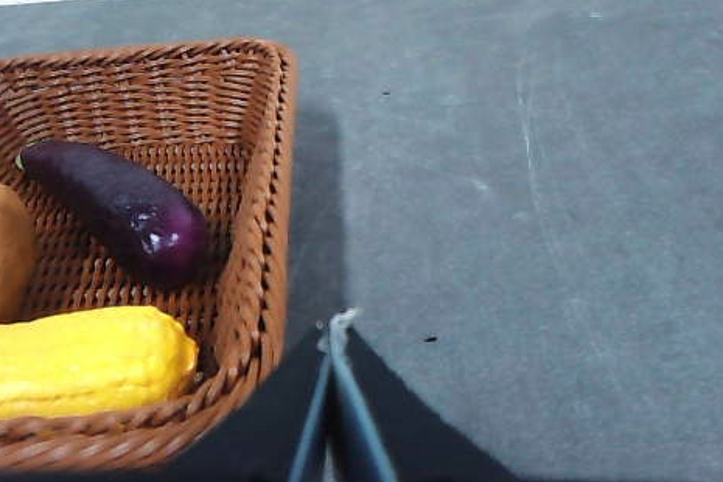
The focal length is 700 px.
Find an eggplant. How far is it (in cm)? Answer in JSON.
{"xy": [153, 230], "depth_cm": 29.3}
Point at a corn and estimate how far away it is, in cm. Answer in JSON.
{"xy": [108, 358], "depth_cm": 22.4}
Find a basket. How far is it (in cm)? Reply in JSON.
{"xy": [201, 109], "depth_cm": 42.1}
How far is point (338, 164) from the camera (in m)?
0.415
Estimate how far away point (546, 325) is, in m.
0.294
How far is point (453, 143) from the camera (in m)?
0.425
